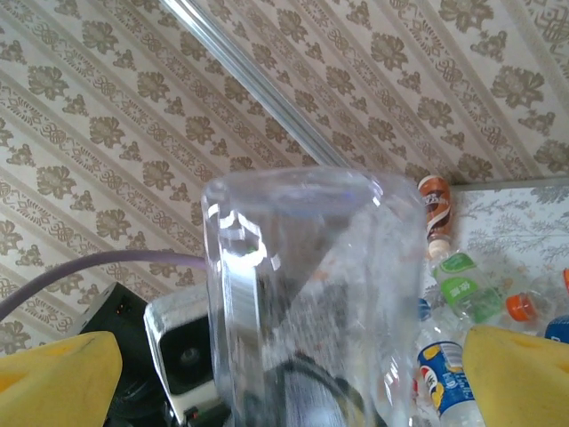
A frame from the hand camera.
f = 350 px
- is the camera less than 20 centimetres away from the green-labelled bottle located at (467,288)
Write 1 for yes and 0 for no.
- 0
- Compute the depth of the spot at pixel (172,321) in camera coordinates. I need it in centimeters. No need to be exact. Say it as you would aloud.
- fourteen centimetres
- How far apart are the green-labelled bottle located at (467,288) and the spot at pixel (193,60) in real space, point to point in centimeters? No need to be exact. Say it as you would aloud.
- seventy-two centimetres
